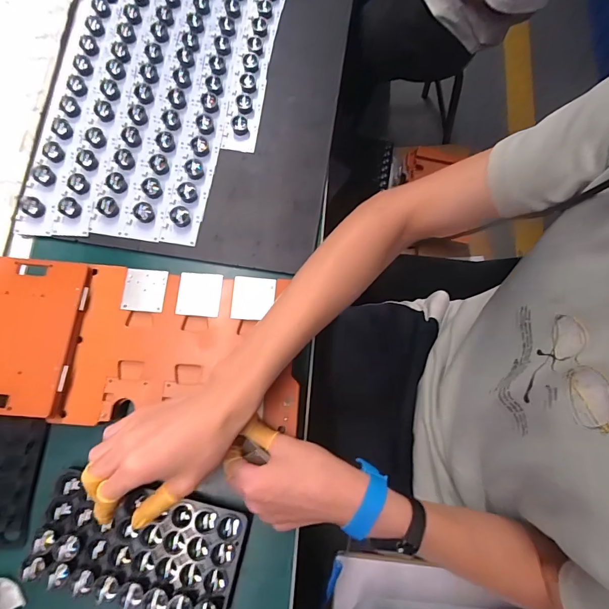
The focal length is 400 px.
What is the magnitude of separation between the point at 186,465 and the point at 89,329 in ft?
0.632

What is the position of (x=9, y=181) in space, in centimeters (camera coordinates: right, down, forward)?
(-36.5, -15.2, 49.4)

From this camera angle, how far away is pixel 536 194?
317 mm

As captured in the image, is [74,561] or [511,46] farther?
[511,46]

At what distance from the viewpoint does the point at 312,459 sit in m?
0.367

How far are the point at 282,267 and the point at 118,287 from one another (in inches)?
7.30

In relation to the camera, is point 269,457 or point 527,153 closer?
point 527,153

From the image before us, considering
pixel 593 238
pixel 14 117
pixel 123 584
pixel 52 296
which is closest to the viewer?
pixel 593 238

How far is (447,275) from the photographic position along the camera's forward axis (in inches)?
32.83

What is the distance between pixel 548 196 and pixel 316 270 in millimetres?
200

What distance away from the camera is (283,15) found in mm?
575

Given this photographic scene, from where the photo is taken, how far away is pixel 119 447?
333 mm

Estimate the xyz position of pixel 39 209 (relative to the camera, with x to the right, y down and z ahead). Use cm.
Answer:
(-31.8, -11.4, 47.9)

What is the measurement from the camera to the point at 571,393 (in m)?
0.288

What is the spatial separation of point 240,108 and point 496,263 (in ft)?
1.931

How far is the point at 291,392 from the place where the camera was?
417 millimetres

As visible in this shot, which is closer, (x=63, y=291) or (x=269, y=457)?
(x=269, y=457)

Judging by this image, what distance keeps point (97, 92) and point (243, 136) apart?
0.666ft

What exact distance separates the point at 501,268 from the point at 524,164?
545 millimetres

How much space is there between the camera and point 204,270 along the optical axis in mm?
483

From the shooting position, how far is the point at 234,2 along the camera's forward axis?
559 mm

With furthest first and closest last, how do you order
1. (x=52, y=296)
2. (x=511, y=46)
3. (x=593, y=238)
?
(x=511, y=46) → (x=52, y=296) → (x=593, y=238)

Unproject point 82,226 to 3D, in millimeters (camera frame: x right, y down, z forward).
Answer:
(-270, -94, 484)
